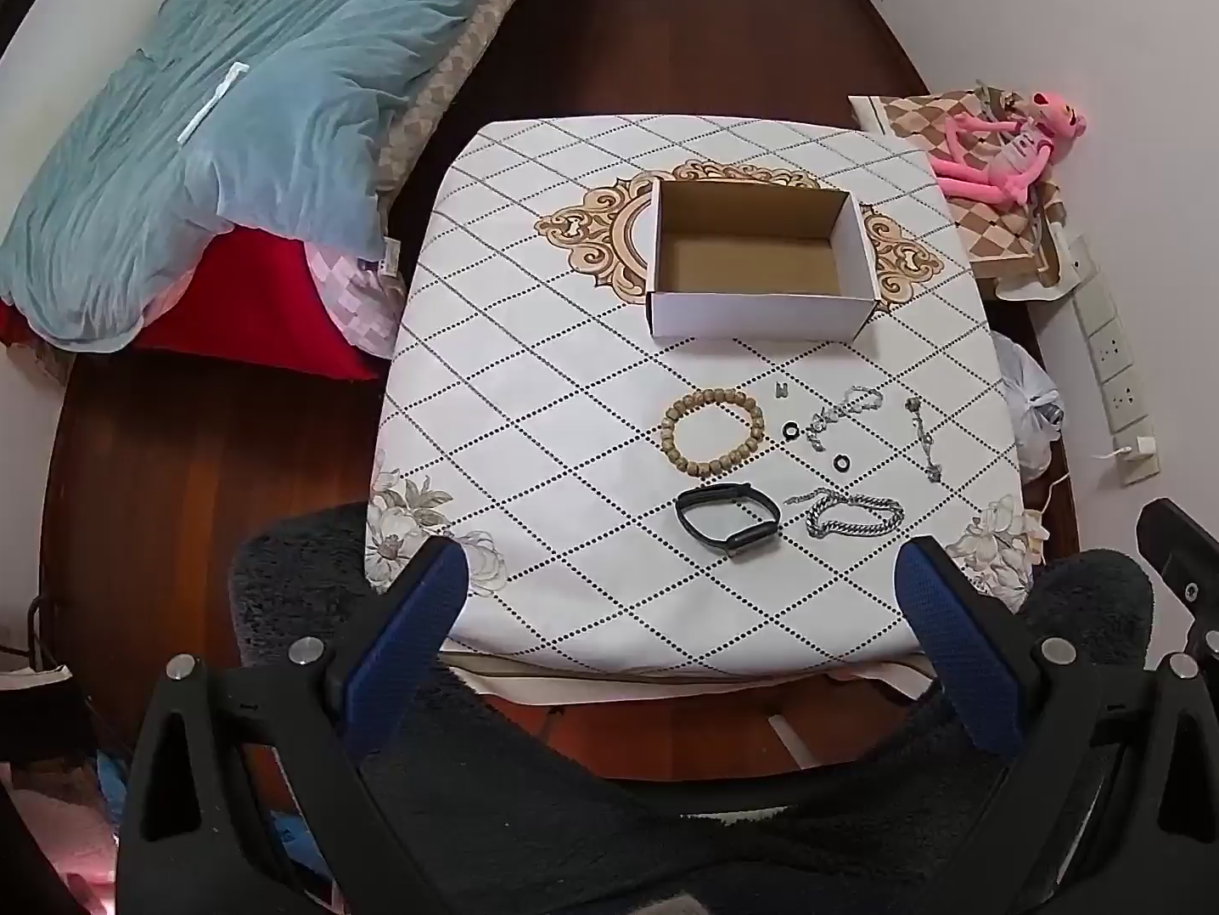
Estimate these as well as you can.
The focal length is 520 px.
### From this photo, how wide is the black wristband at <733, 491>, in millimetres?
About 64 millimetres, judging by the image.

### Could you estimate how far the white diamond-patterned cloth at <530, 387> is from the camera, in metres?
The white diamond-patterned cloth at <530, 387> sits about 0.416 metres away.

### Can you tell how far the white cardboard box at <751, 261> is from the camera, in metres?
Its depth is about 0.470 metres.

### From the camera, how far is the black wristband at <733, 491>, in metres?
That's 0.377 metres.

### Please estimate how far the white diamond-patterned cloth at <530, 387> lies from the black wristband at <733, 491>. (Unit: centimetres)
About 18.3 centimetres, straight-line.

